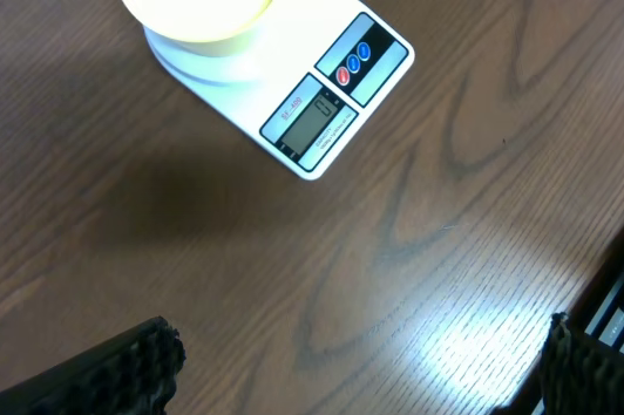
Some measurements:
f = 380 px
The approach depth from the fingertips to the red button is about 0.273 m.
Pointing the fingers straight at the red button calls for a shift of 0.020 m to the left and 0.033 m up.
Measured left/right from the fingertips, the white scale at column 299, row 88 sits 0.055 m to the left.
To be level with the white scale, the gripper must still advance 0.262 m.
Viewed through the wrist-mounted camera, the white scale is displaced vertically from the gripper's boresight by 0.024 m up.
